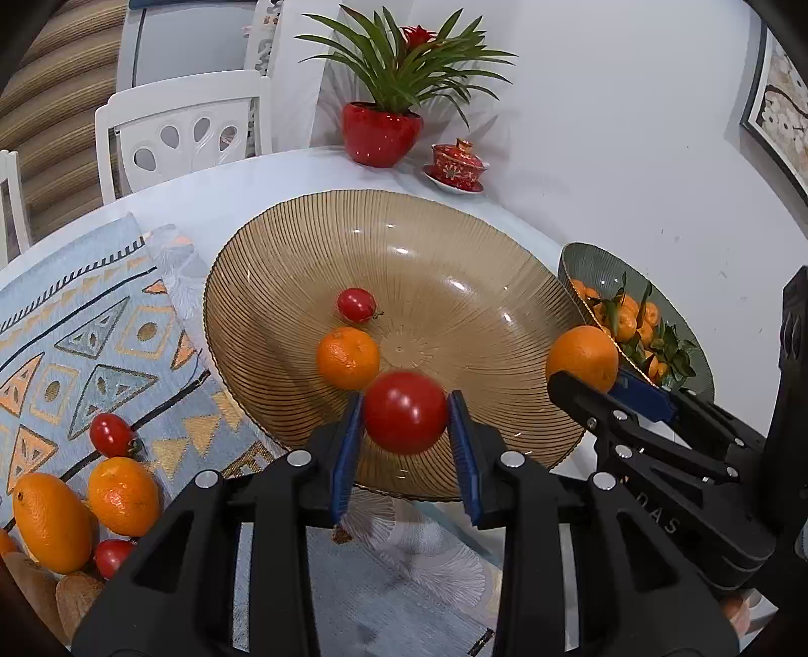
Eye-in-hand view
(1) For this photo, is the tomato or the brown bowl closer to the camera?
A) the tomato
B) the brown bowl
Solution: A) the tomato
(2) With the gripper opened to 0.071 m, will the tomato fit between the fingers?
A) No
B) Yes
Solution: B) Yes
